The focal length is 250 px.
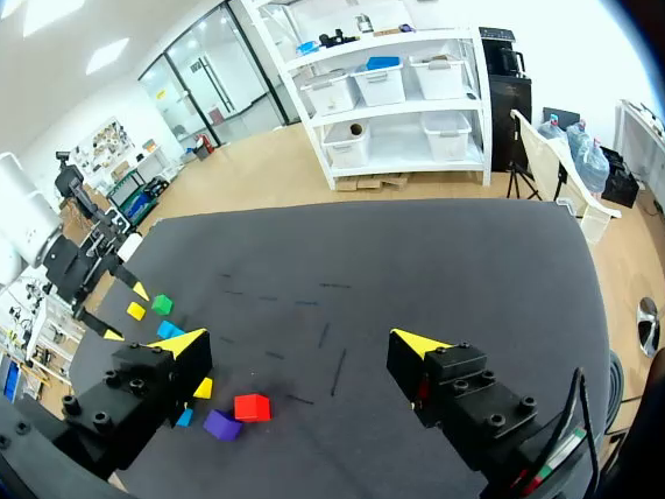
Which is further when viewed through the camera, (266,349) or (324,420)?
(266,349)

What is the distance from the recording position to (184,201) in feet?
9.40

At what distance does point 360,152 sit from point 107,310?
157.4 centimetres

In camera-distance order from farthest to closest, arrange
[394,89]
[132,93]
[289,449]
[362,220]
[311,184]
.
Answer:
[132,93], [311,184], [394,89], [362,220], [289,449]

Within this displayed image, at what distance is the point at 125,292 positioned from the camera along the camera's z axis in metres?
0.52

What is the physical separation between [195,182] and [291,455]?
12.443 ft

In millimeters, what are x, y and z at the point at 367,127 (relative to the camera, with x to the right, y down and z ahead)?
(256, -832, 1537)

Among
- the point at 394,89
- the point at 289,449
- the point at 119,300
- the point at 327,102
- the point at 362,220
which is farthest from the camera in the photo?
the point at 327,102

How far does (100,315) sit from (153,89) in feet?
17.13

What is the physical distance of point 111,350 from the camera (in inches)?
14.89

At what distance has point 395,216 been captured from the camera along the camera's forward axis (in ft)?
1.31

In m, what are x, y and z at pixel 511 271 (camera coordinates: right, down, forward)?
(0.244, 0.029, 0.267)

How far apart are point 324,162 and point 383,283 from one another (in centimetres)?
150.9

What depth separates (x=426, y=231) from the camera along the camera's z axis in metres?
0.36

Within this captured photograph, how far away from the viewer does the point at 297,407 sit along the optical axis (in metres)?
0.24

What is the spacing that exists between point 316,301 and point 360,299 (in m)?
0.06

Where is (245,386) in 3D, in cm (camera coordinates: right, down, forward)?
(-11.1, 18.2, 27.4)

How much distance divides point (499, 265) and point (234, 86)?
4302 mm

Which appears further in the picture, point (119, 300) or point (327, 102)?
point (327, 102)

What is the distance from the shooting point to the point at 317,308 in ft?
1.08

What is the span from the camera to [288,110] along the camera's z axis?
10.725 ft

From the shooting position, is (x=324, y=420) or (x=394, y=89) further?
(x=394, y=89)

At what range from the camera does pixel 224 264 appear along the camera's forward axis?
452 mm
